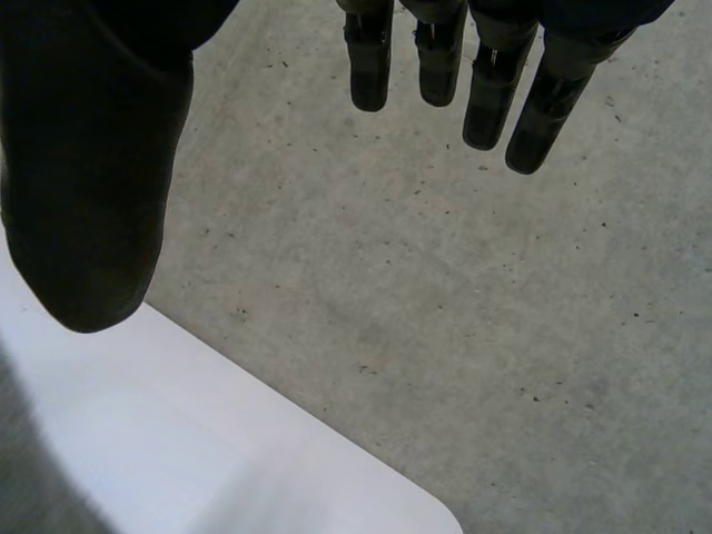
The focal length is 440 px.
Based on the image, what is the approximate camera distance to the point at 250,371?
2.239 feet

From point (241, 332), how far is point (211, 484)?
9.75 inches

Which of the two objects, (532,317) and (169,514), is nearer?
(169,514)

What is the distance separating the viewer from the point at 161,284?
0.69 meters

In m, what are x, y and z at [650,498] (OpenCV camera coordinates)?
(0.424, 0.335, 0.617)

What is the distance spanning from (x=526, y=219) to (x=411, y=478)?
422 millimetres

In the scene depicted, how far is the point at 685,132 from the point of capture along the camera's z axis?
0.57 meters

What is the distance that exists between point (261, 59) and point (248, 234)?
0.847 feet

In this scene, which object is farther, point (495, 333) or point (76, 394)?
point (495, 333)

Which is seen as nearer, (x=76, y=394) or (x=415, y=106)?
(x=76, y=394)

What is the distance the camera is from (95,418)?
450 millimetres

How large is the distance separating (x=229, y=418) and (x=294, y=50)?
0.52 meters

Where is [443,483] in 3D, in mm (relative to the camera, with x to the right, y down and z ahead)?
(138, 332, 658)

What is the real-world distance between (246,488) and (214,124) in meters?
0.50

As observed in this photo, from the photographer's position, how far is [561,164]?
0.60 metres

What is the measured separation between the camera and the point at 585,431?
0.62 metres

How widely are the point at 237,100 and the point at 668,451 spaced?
797 mm

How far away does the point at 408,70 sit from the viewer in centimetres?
61.5

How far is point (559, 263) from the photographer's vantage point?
1.997ft

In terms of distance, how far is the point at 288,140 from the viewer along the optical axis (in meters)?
0.65

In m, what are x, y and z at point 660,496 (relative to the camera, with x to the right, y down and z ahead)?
(0.436, 0.331, 0.615)
